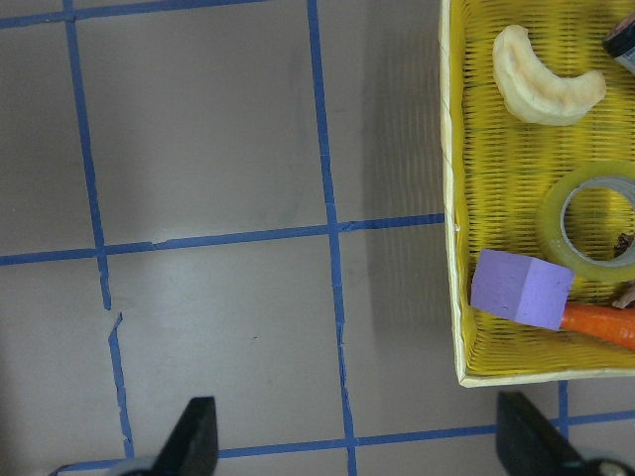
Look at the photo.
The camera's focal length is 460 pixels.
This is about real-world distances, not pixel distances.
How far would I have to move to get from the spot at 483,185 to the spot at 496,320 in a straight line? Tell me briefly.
roughly 14.1 cm
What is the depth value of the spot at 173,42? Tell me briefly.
46.0 cm.
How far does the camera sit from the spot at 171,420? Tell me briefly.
Approximately 50.5 cm.
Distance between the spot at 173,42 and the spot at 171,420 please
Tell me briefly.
40.0 cm
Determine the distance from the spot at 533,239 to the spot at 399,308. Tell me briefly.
Around 15.7 cm.
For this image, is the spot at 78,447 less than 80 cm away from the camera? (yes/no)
Yes
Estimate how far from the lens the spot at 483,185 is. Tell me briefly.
About 47.3 cm from the camera.
